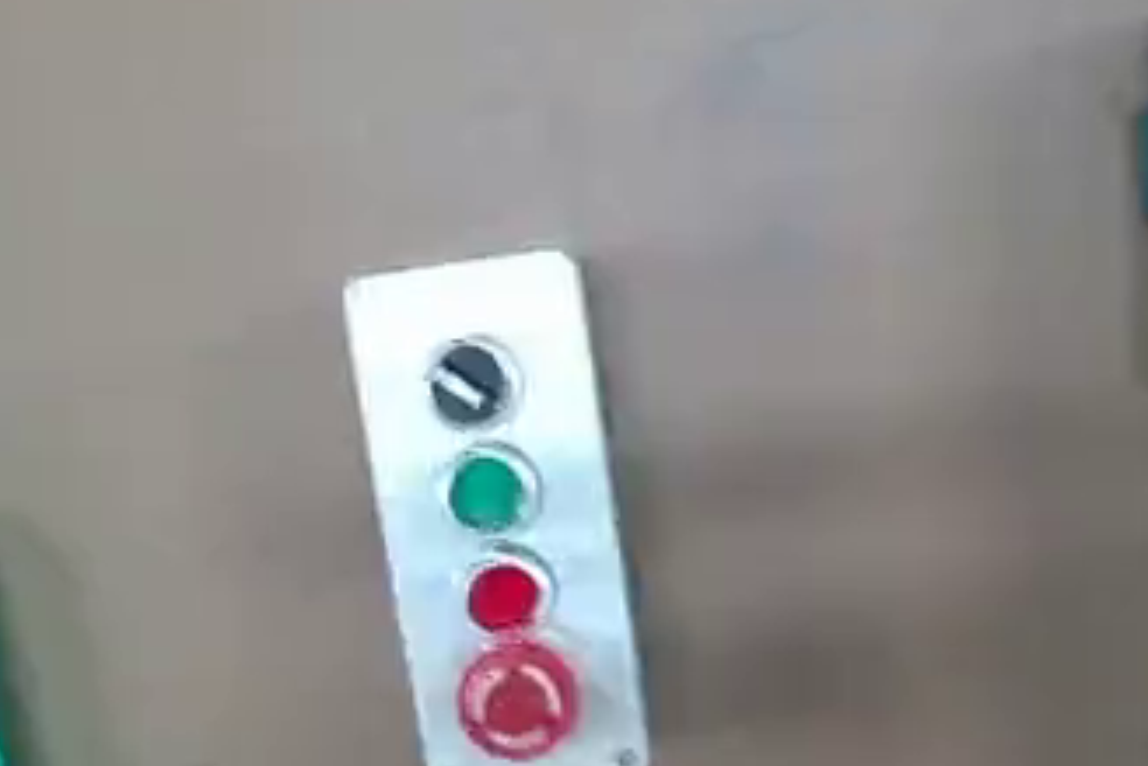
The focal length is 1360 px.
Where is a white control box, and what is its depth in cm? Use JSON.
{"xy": [474, 358], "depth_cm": 40.3}
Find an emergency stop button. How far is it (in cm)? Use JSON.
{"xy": [519, 683], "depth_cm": 41.7}
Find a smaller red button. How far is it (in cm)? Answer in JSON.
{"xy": [505, 596], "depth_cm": 41.8}
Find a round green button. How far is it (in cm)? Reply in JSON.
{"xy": [488, 491], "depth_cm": 41.1}
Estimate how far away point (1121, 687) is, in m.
0.498
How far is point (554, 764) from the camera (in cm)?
43.5
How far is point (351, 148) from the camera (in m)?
0.469
